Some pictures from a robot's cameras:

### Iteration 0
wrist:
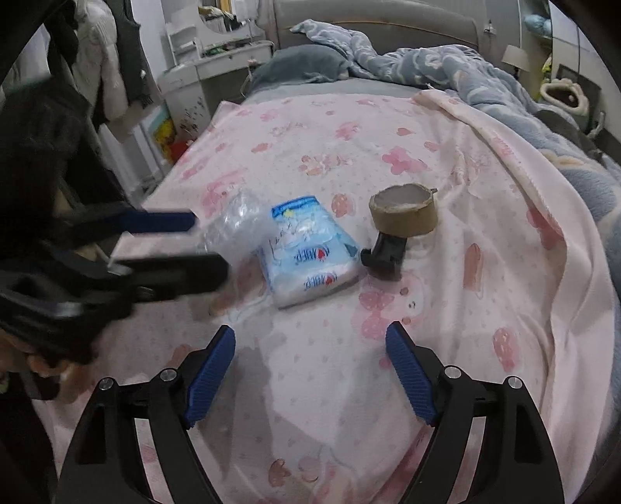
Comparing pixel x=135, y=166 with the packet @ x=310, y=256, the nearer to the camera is the packet @ x=310, y=256.
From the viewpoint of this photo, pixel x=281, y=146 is 28.1 centimetres away.
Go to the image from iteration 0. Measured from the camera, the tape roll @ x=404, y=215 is 13.5 centimetres away.

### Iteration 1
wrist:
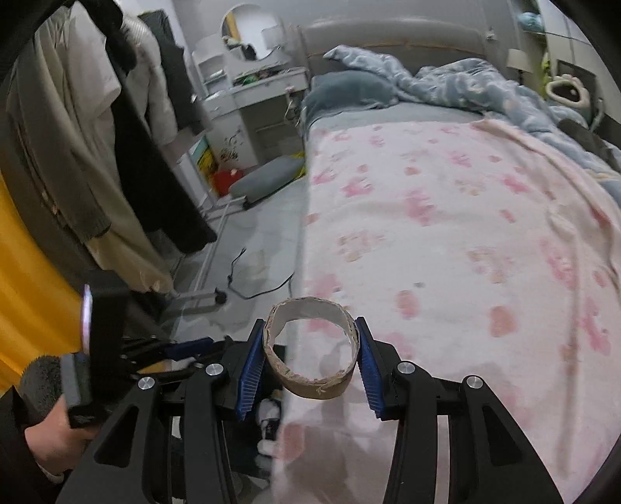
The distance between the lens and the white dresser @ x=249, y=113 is 143.0 centimetres.
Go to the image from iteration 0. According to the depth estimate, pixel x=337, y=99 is 42.8 centimetres from the camera.
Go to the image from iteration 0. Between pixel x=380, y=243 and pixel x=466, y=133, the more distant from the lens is pixel x=466, y=133.
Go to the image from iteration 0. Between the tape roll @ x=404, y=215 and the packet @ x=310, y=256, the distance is 6.2 centimetres.
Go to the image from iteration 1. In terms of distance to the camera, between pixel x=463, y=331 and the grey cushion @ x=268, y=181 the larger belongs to the grey cushion @ x=268, y=181.
